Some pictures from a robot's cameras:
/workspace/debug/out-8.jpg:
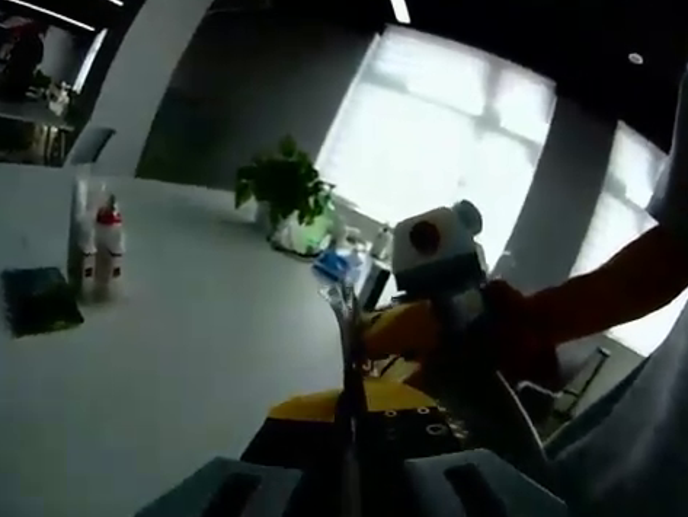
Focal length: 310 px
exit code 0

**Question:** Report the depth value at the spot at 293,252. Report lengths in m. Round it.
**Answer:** 1.1

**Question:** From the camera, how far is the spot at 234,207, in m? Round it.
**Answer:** 1.4

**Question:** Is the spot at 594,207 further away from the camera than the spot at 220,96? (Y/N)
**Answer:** N.

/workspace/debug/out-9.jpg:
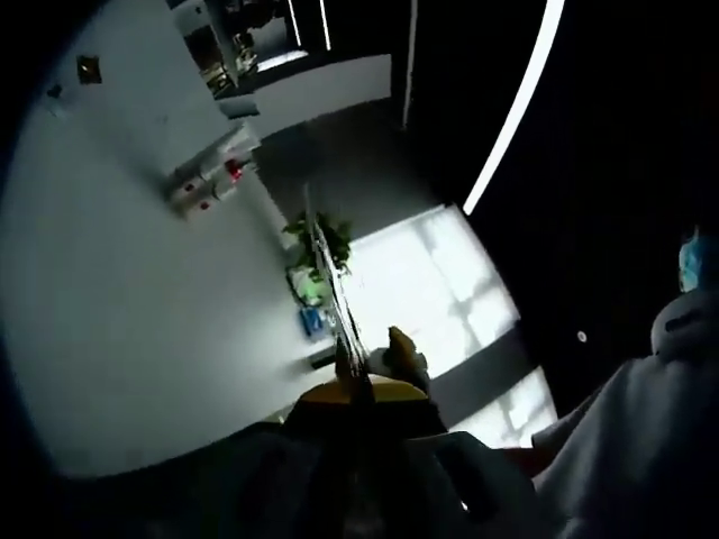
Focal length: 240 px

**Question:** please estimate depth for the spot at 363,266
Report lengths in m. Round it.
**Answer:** 2.7

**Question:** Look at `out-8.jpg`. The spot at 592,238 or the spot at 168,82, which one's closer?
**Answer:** spot at 592,238

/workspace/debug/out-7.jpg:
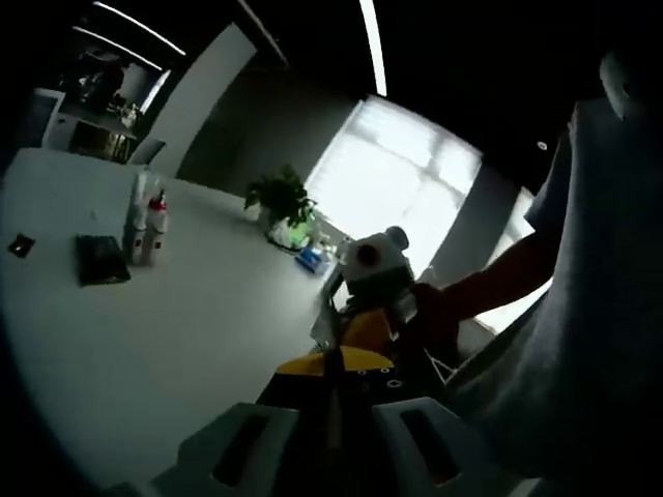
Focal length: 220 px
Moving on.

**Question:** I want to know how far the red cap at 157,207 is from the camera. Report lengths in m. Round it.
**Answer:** 0.3

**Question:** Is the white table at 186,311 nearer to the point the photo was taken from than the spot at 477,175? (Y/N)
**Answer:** Y.

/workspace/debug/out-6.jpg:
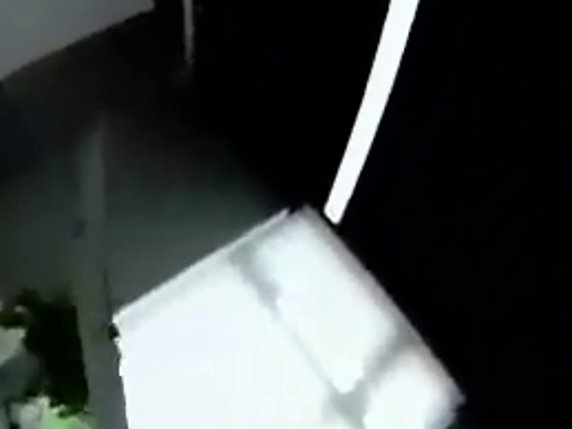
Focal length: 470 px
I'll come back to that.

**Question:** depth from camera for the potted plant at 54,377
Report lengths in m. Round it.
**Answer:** 1.0

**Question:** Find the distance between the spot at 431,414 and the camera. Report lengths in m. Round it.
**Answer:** 2.7

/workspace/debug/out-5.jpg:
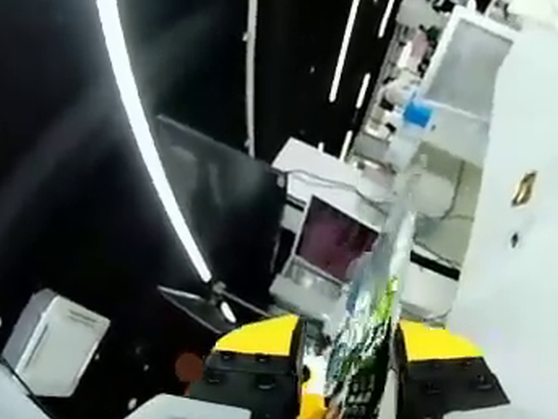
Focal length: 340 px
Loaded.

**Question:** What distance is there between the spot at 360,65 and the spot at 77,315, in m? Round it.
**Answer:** 5.6

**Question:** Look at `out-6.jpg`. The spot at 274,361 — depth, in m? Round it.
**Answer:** 2.7

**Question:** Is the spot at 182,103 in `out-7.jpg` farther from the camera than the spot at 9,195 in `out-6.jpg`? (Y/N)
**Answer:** N.

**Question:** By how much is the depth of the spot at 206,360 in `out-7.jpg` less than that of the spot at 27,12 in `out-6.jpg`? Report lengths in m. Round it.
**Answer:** 2.2

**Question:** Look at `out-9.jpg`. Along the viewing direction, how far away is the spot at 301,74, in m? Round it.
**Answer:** 2.0

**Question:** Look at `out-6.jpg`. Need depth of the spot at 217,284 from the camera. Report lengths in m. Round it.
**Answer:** 2.9

